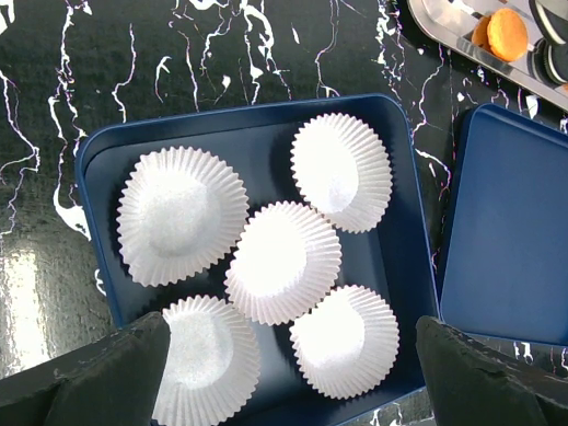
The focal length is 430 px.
As viewed by the camera, the orange cookie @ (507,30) sits, relative to the gripper fingers, on the right.
To align with the gripper, the metal tray @ (448,21) must be shifted in the image frame to the left.
For the metal tray @ (448,21) versus the blue lid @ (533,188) in the camera frame, the vertical direction is up.
To be in the horizontal centre of the wrist-camera image, the blue lid would need to be nudged to the left.
